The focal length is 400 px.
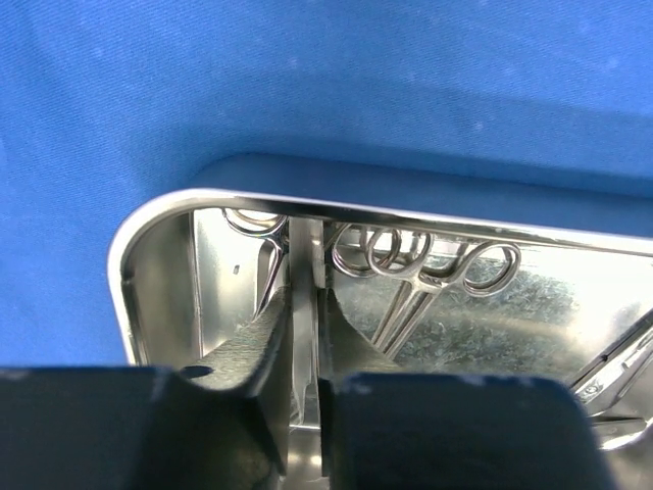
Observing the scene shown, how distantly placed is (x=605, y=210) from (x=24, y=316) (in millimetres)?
218

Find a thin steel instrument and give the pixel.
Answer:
(307, 256)

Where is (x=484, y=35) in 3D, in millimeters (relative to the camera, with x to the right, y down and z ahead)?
(44, -59, 109)

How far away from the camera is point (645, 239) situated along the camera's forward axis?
3.66 inches

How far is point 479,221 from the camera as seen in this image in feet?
0.301

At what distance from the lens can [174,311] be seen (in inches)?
5.74

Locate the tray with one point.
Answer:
(154,218)

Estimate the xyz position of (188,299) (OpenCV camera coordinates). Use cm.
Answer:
(-5.4, 2.0, 15.8)

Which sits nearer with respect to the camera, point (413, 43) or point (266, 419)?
point (266, 419)

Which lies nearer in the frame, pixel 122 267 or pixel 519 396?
pixel 519 396

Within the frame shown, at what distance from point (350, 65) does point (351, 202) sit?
1.84 inches

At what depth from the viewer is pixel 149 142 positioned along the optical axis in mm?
126

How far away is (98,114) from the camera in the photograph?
0.122 m

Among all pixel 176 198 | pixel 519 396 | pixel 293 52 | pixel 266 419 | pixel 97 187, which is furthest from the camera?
pixel 97 187

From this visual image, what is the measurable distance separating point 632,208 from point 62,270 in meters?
0.197

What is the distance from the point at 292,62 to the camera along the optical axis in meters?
0.113

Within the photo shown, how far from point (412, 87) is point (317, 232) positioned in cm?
5.3

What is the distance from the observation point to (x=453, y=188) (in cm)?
11.5

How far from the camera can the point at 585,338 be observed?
0.167 metres
